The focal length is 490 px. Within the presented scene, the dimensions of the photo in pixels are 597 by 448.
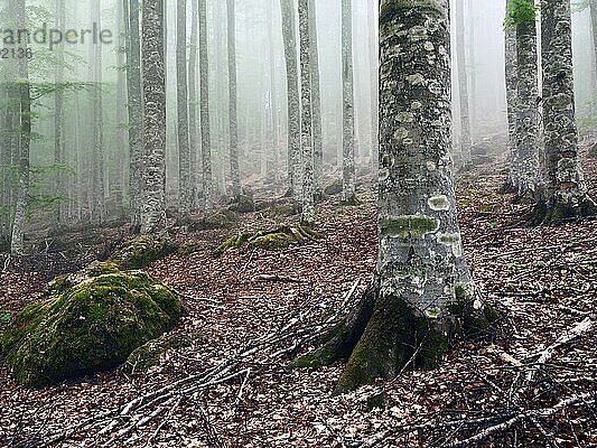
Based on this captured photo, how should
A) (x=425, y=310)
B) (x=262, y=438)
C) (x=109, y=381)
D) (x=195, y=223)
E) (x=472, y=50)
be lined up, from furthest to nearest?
(x=472, y=50), (x=195, y=223), (x=109, y=381), (x=425, y=310), (x=262, y=438)

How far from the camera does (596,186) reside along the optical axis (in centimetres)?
1167

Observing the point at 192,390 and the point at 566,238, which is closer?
the point at 192,390

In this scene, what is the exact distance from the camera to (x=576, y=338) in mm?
4096

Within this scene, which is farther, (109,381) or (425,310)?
(109,381)

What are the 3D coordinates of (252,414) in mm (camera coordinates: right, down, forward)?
(-367, 1523, 3935)

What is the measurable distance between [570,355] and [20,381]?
17.8 feet

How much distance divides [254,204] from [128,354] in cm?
1369

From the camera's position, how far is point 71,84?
13040 millimetres

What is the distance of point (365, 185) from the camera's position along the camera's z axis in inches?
879

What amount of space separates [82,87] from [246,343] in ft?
38.6

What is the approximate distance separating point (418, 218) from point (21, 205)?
13194 millimetres

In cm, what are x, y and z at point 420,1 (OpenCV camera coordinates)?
(105, -192, 429)

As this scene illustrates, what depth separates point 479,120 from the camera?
140 feet

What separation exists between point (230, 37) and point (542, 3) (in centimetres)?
1612

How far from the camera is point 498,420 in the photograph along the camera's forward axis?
9.70 ft

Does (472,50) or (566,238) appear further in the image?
(472,50)

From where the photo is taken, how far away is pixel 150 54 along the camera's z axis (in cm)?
1229

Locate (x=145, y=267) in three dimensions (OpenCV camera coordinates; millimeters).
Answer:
(-3301, 927, 10550)

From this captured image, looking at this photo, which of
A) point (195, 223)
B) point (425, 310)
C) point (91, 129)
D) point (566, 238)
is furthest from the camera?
point (91, 129)

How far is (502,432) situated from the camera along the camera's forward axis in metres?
2.88

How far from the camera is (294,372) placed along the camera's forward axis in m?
4.52

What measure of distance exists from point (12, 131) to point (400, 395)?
18.5 m
